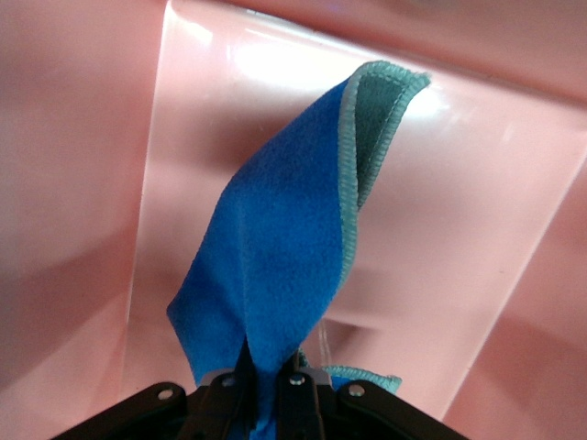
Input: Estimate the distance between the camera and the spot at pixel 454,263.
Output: roughly 0.202 meters
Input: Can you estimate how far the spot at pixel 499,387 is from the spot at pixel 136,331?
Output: roughly 0.221 meters
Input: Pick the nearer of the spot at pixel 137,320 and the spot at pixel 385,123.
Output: the spot at pixel 385,123
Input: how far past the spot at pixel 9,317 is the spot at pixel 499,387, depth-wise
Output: roughly 0.071 meters
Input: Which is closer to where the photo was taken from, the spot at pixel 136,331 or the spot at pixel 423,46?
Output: the spot at pixel 423,46
